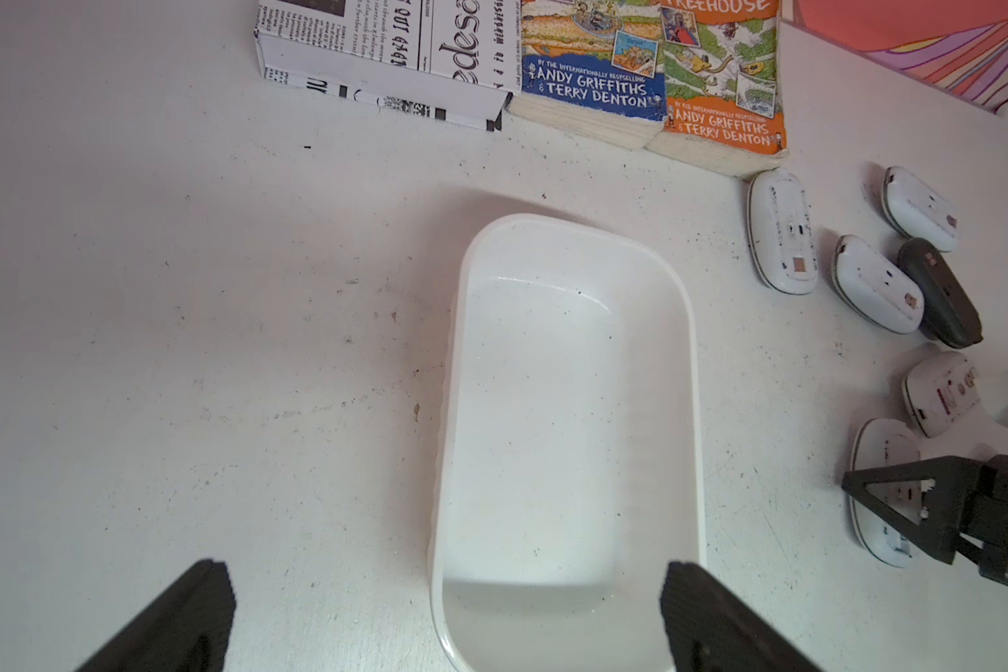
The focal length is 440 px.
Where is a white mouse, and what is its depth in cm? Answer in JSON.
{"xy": [779, 230], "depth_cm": 39.2}
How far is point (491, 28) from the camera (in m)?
0.33
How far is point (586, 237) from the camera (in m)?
0.28
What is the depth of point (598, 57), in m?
0.37
